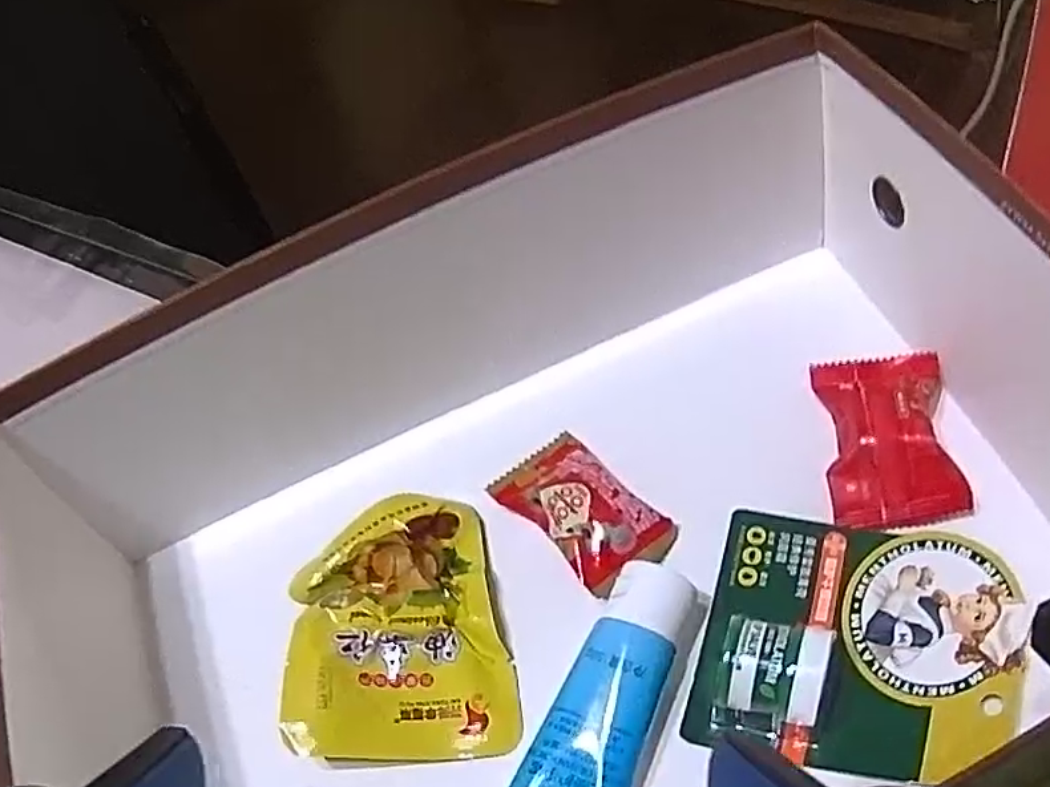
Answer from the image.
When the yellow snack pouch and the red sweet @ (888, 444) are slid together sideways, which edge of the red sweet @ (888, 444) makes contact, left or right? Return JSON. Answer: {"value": "left"}
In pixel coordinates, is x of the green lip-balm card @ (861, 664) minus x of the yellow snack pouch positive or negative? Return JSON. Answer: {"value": "positive"}
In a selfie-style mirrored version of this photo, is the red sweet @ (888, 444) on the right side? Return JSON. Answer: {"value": "no"}
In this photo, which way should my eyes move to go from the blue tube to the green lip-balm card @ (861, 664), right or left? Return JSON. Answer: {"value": "right"}
